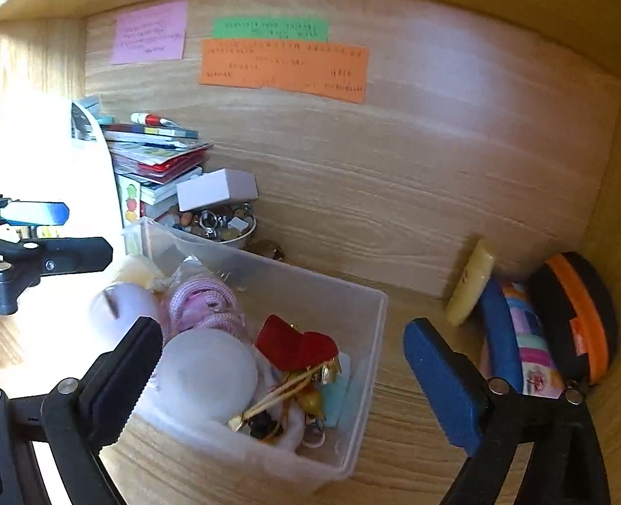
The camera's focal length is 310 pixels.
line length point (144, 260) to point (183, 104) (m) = 0.238
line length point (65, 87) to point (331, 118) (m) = 0.443
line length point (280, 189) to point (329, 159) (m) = 0.074
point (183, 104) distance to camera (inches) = 13.9
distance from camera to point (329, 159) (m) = 0.341
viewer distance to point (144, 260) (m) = 0.240
